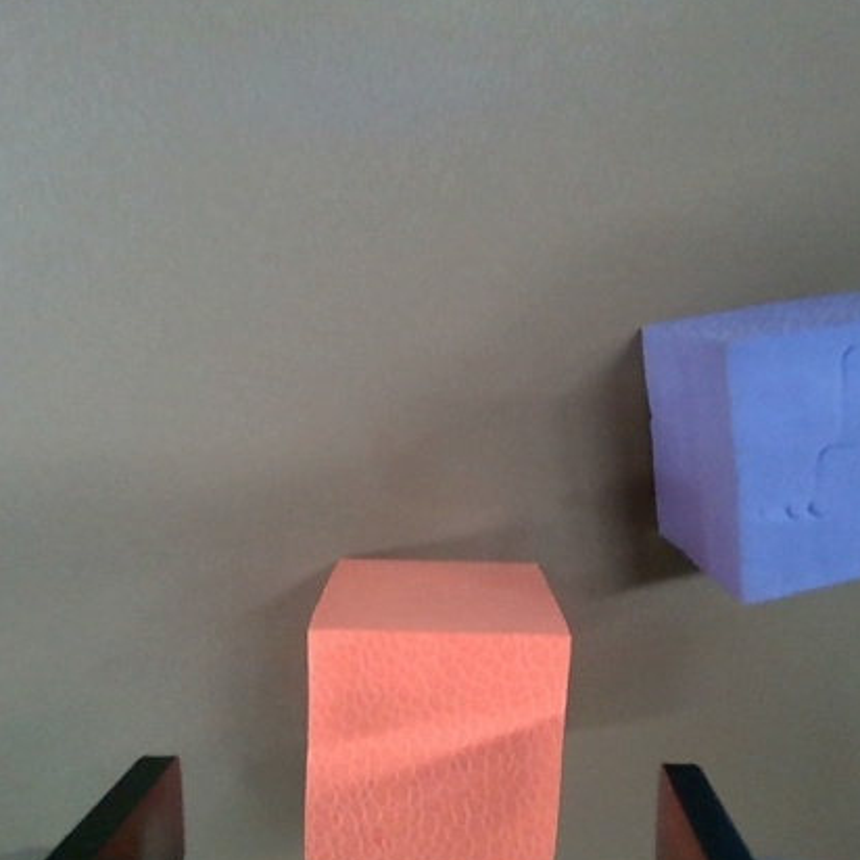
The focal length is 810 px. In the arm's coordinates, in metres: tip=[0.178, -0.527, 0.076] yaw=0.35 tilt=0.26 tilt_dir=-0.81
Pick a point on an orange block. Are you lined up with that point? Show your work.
Orange block: at (439, 660)
Where the gripper would land: (417, 756)
Offset right in the image ≈ 0.005 m
Offset up in the image ≈ 0.023 m
Image right, in the arm's axes = (cos(yaw), sin(yaw)) = (cos(0.35), sin(0.35)) = (0.939, 0.343)
Image up, in the arm's axes = (-sin(yaw), cos(yaw)) = (-0.343, 0.939)
Move = offset right × image right + offset up × image up = 0.005 × (0.939, 0.343) + 0.023 × (-0.343, 0.939) = (-0.003, 0.023) m
Goal = tip + move = (0.178, -0.527) + (-0.003, 0.023) = (0.175, -0.504) m
Distance to move = √((-0.003)² + 0.023²) = 0.023 m
Lined up (within 0.02 m)? 0.023 ≥ 0.02, so no
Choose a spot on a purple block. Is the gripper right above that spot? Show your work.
Purple block: at (815, 424)
Where the gripper would land: (417, 756)
Offset right in the image ≈ 0.090 m
Offset up in the image ≈ 0.068 m
Image right, in the arm's axes = (cos(yaw), sin(yaw)) = (cos(0.35), sin(0.35)) = (0.939, 0.343)
Image up, in the arm's axes = (-sin(yaw), cos(yaw)) = (-0.343, 0.939)
Move = offset right × image right + offset up × image up = 0.090 × (0.939, 0.343) + 0.068 × (-0.343, 0.939) = (0.061, 0.095) m
Goal = tip + move = (0.178, -0.527) + (0.061, 0.095) = (0.239, -0.432) m
Distance to move = √(0.061² + 0.095²) = 0.113 m
Lined up (within 0.02 m)? 0.113 ≥ 0.02, so no
